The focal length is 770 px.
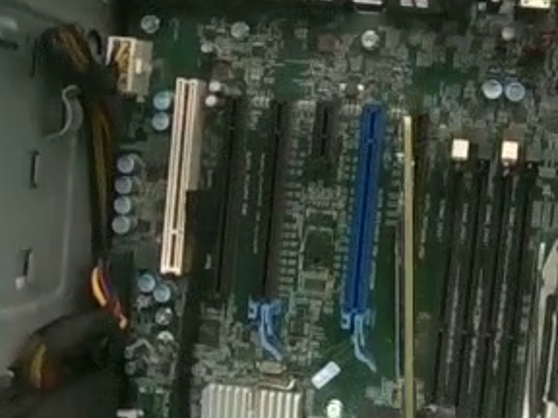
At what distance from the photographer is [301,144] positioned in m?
0.342

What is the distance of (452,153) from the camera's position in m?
0.311

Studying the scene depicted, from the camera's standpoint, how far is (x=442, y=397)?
33.0 cm

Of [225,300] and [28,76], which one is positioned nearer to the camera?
[28,76]

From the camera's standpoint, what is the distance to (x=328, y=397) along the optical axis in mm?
345

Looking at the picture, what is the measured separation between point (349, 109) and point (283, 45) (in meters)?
0.041

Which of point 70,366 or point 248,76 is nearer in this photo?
point 70,366

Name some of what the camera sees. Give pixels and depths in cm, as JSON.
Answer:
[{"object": "motherboard", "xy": [310, 250], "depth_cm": 34.4}]

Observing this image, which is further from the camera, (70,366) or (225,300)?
(225,300)

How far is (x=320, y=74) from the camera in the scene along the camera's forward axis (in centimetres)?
33.9

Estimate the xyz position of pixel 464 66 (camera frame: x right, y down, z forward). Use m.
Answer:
(0.081, -0.062, 0.326)

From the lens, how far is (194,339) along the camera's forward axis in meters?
0.355

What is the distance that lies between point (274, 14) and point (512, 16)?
0.105 metres

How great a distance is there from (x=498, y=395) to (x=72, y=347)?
0.178 m

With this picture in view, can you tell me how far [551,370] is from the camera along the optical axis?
1.050 feet

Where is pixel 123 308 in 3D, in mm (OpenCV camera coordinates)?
(-68, 44, 347)

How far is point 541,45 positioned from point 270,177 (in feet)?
0.431

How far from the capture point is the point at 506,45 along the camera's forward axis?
0.321 metres
